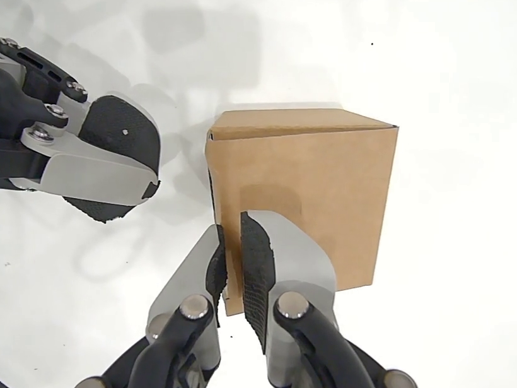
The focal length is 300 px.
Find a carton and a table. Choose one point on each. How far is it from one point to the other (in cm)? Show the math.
Carton: pixel (314, 188), depth ~ 12.7 cm
Table: pixel (474, 99), depth ~ 19.8 cm
Difference in the image plane ~ 14.2 cm
Depth difference = 19.8 - 12.7 = 7.1 cm
Distance = sqrt(difference in the image plane**2 + depth difference**2) = sqrt(14.2**2 + 7.1**2) = 15.9 cm
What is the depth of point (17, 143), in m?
0.102
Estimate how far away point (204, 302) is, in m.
0.086
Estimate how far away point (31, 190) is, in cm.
11.6
